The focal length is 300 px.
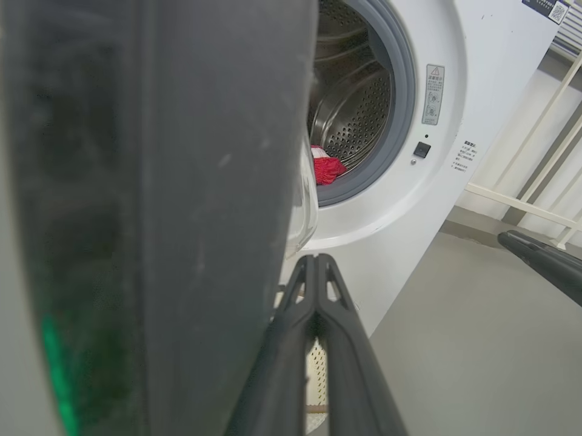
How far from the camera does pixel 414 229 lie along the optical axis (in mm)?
465

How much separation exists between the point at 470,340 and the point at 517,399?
0.616 ft

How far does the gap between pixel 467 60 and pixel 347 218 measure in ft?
0.905

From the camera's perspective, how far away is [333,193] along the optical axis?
1.609ft

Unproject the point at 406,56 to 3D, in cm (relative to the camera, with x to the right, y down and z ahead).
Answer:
(15.0, -21.1, 37.4)

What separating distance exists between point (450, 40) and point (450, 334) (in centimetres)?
79.5

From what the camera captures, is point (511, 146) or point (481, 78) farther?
point (511, 146)

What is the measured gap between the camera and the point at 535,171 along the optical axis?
124.1 centimetres

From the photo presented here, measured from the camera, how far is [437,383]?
65.8 centimetres

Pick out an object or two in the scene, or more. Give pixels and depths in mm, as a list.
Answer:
- white railing (573,122): 1110 mm

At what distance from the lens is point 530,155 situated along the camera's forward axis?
1219mm

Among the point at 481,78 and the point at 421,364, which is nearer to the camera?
the point at 481,78

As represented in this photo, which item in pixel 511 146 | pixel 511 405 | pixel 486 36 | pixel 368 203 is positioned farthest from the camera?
pixel 511 146

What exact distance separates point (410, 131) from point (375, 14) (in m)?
0.156

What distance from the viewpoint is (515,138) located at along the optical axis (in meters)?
1.191

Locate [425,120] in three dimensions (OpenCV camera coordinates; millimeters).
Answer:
(194, -142, 410)

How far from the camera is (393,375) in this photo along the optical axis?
631mm

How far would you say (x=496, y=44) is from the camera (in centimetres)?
33.3
